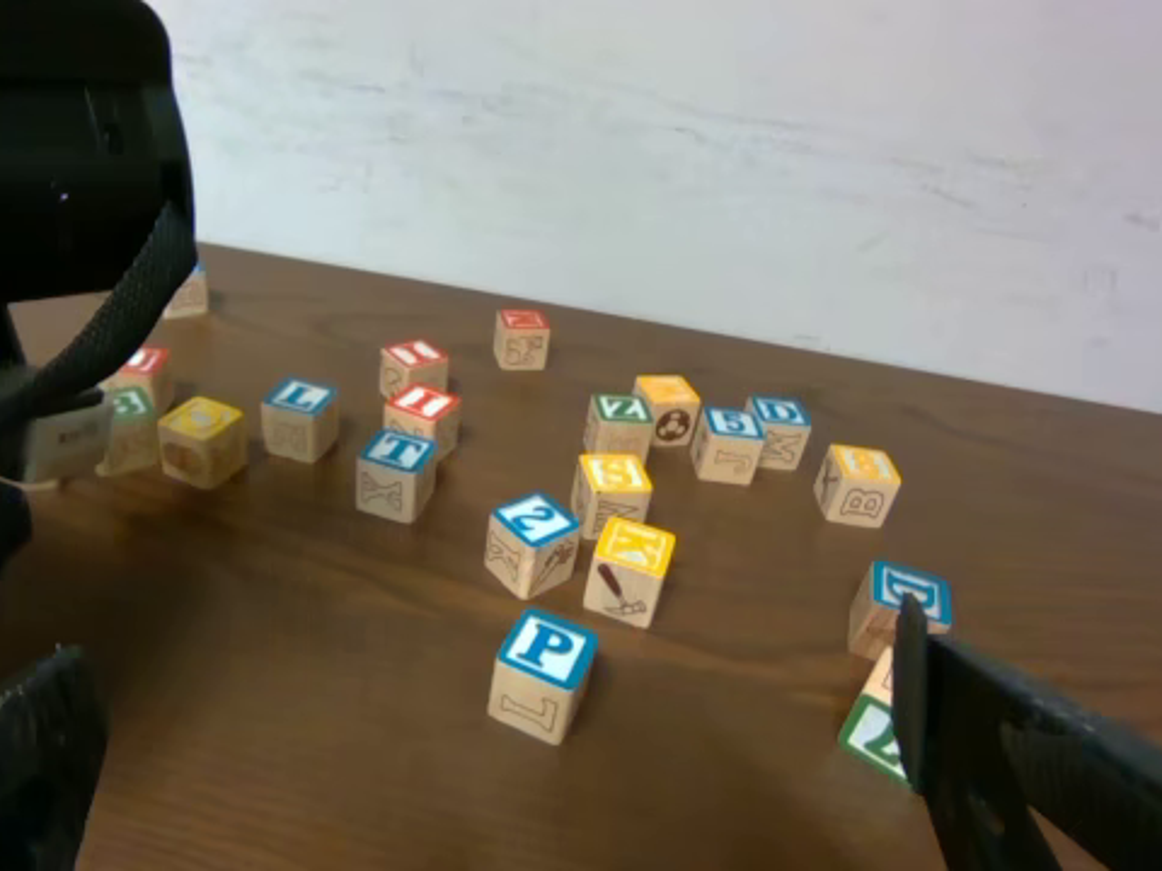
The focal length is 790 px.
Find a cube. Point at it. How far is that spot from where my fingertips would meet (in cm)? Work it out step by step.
Where the fingertips would meet: at (492, 721), depth: about 9.5 cm
Cube: at (553, 644), depth: about 27.8 cm
Forward = object depth - fingertip depth = 27.8 - 9.5 = 18.3 cm
Right of the fingertips: about 2.1 cm
Down from the fingertips: about 4.0 cm
Total distance = sqrt(forward^2 + right^2 + down^2) = sqrt(18.3^2 + 2.1^2 + 4.0^2) = 18.8 cm
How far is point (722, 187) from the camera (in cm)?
55.4
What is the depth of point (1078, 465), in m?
0.488
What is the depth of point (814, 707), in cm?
30.6
